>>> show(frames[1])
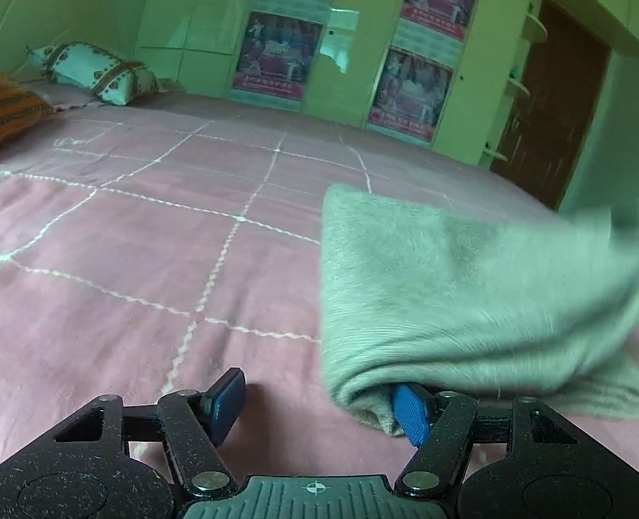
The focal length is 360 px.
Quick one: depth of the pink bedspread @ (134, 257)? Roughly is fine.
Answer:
Around 214mm.
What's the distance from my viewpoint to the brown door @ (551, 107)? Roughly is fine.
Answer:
Roughly 2233mm.
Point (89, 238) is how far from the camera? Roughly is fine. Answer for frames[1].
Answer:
Looks like 218mm.
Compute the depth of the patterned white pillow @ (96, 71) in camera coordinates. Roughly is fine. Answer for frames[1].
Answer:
The patterned white pillow @ (96, 71) sits about 678mm away.
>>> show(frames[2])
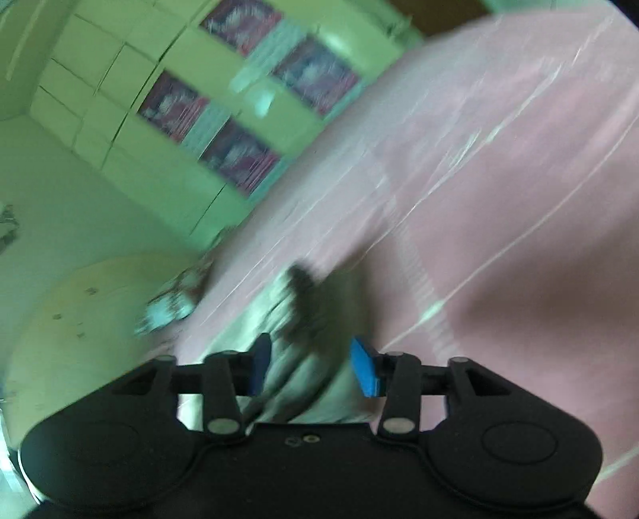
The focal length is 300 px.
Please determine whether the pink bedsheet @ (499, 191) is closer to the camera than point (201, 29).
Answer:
Yes
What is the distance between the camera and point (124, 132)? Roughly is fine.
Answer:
I'd estimate 1663mm.
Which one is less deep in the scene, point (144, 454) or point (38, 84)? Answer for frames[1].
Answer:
Looks like point (144, 454).
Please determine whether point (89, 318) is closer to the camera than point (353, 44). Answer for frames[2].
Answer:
Yes
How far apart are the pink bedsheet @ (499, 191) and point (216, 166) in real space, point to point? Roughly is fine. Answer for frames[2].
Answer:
Estimated: 1998mm.
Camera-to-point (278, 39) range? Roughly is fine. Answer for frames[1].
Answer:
Depth: 1606mm.
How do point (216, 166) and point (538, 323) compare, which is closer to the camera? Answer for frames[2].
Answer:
Point (538, 323) sits closer.
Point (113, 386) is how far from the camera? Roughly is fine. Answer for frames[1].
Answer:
Approximately 127mm.
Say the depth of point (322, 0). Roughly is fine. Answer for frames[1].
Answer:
Close to 1507mm.
